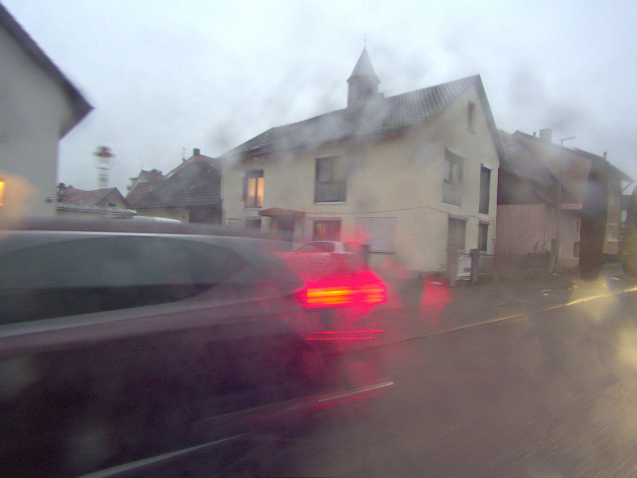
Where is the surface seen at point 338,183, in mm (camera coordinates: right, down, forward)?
(886, -2465, 18279)

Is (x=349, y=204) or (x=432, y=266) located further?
(x=349, y=204)

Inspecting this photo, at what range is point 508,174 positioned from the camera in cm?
2167

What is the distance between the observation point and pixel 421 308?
8.73 metres

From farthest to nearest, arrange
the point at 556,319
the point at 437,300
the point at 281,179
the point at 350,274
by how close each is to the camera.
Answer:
1. the point at 281,179
2. the point at 437,300
3. the point at 556,319
4. the point at 350,274

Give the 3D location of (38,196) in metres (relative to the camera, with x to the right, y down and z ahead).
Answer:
(-12.08, -1.76, 16.29)

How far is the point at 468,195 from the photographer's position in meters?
18.7

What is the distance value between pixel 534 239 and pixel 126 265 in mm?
21873

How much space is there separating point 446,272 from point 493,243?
9.65 m

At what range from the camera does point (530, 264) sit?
1837 cm

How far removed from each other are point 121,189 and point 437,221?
33267mm

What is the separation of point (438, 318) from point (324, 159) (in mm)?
12264

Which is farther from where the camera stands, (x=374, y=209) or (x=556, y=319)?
(x=374, y=209)

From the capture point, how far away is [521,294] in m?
11.5

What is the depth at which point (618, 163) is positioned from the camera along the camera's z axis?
1442cm

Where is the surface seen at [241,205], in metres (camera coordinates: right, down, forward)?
(-4.74, -1.99, 23.92)

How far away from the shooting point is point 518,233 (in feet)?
69.0

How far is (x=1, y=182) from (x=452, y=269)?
18008 mm

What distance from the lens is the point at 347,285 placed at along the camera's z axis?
9.10 feet

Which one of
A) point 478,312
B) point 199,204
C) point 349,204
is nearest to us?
point 478,312

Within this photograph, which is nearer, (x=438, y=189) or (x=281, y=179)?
(x=438, y=189)

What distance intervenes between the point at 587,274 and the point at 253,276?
1600 centimetres

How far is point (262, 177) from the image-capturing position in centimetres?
2089
